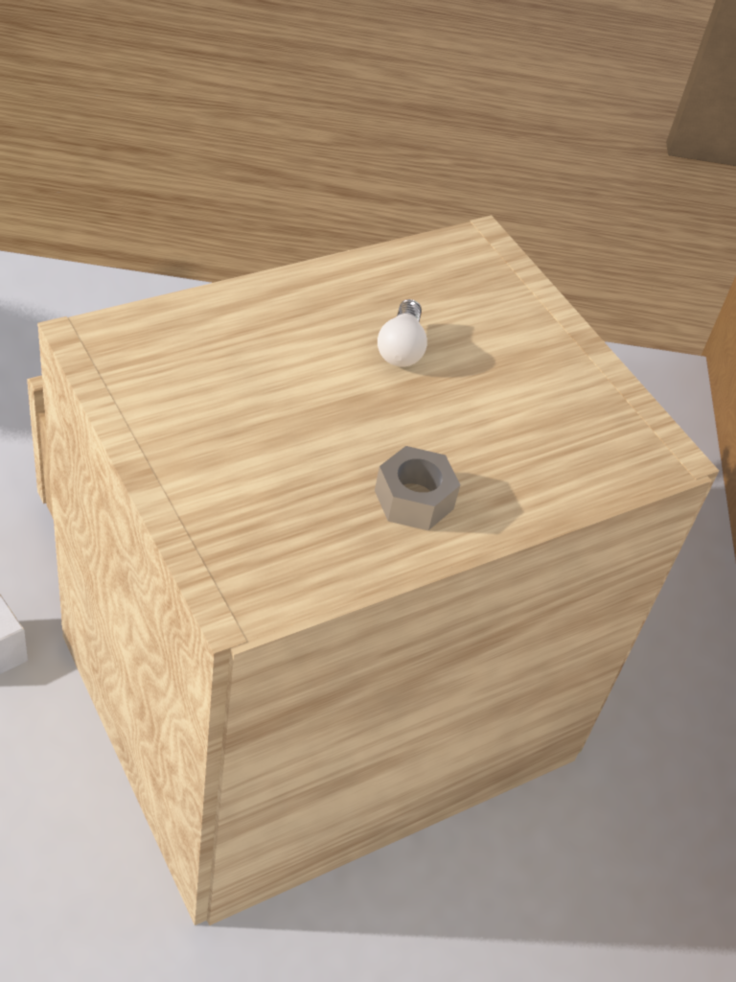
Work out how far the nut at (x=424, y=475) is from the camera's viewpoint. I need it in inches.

23.3

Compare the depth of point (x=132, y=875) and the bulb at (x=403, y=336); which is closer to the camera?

bulb at (x=403, y=336)

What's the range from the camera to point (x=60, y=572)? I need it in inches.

30.5

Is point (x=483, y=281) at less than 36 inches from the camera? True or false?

true

